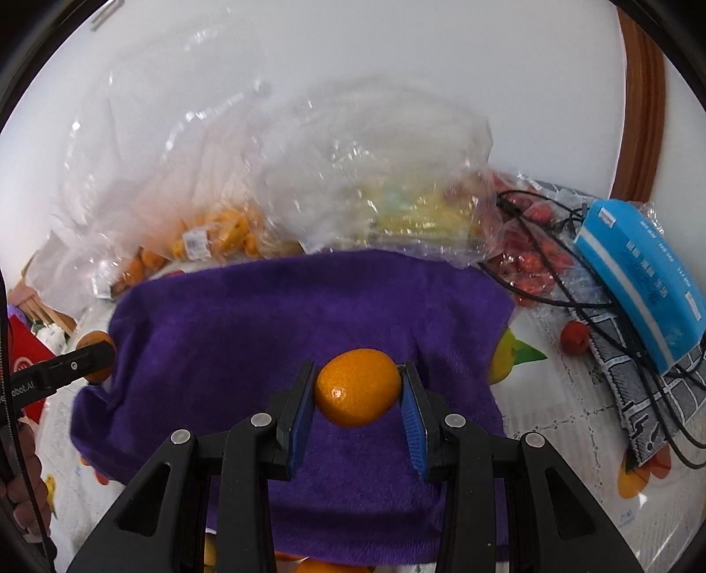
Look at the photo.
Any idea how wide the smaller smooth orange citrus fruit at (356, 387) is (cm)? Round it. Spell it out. four centimetres
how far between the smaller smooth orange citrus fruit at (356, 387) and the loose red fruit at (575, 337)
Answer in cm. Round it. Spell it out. seventeen centimetres
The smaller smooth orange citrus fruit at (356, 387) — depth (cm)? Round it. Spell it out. ten centimetres
